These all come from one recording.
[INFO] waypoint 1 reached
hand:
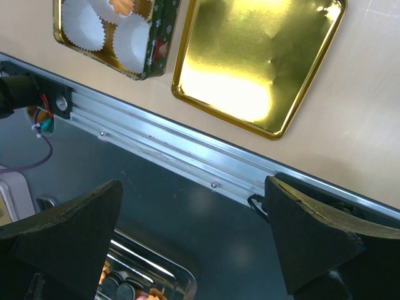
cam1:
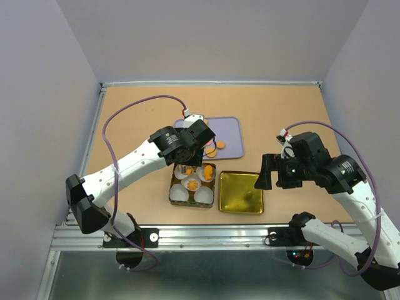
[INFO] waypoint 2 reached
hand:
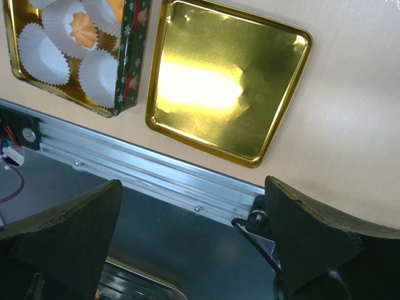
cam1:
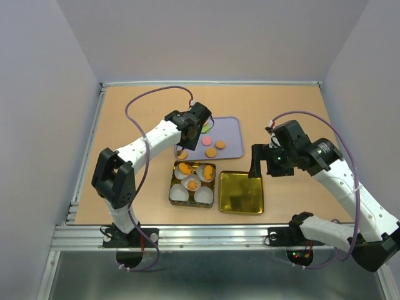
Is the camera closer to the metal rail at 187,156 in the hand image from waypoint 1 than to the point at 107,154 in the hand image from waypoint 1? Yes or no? yes
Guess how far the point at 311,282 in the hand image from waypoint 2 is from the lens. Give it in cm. The point at 311,282 in the hand image from waypoint 2 sits about 8.6 centimetres away.
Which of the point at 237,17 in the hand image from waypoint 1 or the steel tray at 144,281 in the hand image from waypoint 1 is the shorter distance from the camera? The point at 237,17 in the hand image from waypoint 1 is in front.
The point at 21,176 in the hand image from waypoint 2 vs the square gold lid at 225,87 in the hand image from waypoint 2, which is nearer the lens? The nearer one is the square gold lid at 225,87 in the hand image from waypoint 2.
